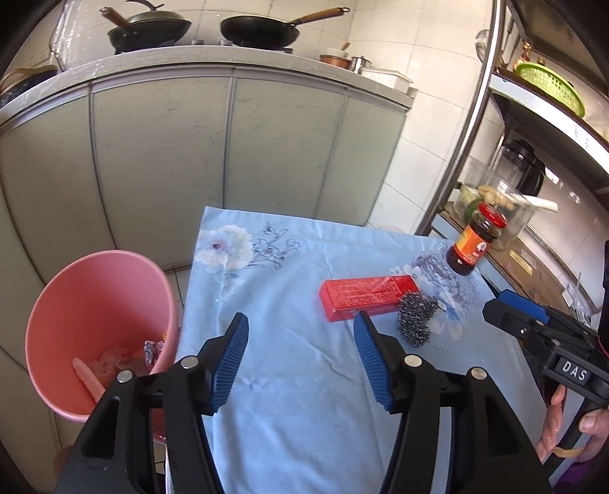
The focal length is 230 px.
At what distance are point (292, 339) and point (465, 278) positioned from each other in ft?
1.18

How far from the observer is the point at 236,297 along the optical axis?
0.814 feet

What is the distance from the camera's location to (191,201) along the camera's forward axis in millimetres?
662

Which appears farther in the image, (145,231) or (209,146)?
(145,231)

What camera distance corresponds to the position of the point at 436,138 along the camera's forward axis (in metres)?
0.78

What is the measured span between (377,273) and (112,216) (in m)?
0.72

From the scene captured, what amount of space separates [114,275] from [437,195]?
0.66 metres

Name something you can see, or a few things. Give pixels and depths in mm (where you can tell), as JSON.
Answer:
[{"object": "pink plastic bucket", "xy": [95, 304]}, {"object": "flat red cardboard box", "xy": [369, 298], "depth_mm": 260}, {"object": "desk", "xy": [289, 410], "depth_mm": 173}, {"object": "scouring ball", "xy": [416, 317], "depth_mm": 232}]

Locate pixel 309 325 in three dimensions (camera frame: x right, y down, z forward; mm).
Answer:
(6, 72, 247)

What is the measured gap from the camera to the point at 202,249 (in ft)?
0.93

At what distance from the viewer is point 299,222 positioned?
1.186 feet

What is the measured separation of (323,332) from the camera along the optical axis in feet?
0.80

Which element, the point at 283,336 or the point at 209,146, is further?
the point at 209,146

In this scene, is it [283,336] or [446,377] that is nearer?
[446,377]

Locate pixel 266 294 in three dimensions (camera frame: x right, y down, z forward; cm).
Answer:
(-4.2, 4.1, 26.2)

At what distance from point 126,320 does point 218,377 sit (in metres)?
0.34

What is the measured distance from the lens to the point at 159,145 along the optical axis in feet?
1.61

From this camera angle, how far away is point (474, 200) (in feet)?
1.41
